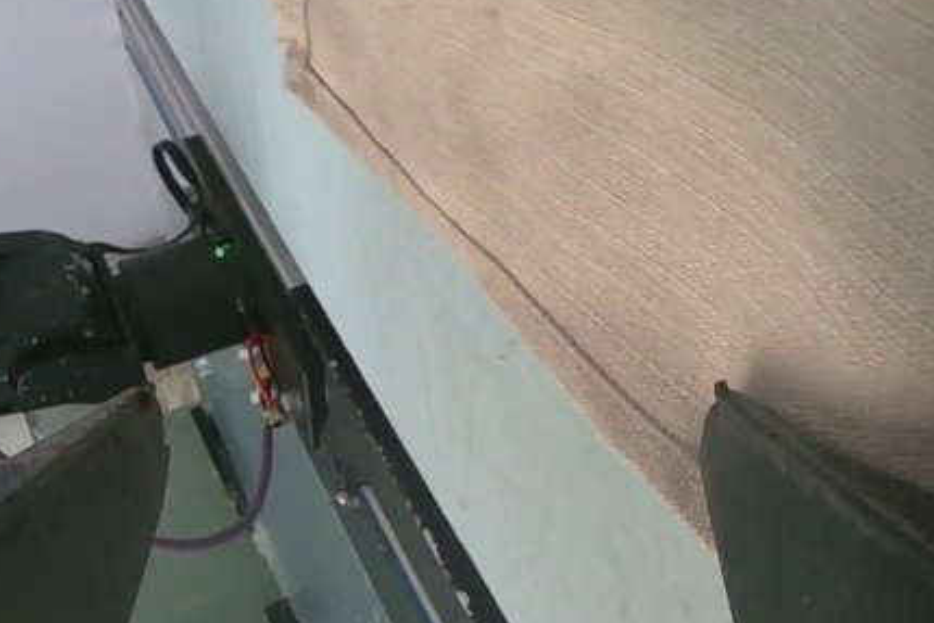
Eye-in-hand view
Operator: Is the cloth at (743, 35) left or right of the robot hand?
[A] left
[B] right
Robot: B
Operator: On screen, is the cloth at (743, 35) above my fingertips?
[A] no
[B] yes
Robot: B
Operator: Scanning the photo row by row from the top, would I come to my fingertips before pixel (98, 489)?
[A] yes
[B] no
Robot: A
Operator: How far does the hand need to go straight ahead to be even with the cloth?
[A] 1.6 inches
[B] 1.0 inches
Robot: B
